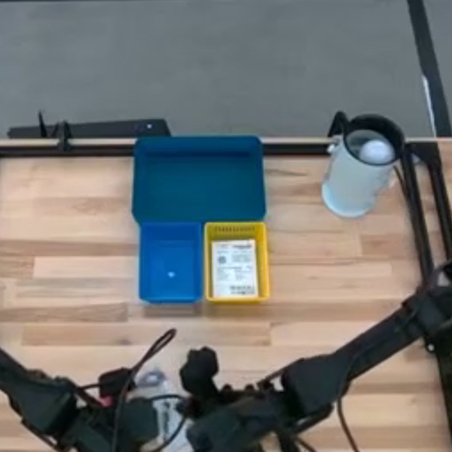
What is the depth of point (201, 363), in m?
0.82
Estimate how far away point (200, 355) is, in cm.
82.7
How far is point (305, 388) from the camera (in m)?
0.72
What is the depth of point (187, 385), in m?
0.81
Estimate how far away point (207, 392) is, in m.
0.83
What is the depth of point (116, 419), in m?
0.84
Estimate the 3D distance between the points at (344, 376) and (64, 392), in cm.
36.0
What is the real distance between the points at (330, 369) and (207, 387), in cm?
19.8
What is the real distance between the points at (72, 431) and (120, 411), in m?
0.11
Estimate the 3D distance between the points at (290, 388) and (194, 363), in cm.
14.8
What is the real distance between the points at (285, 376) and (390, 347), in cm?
14.2
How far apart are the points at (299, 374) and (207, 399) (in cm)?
16.8
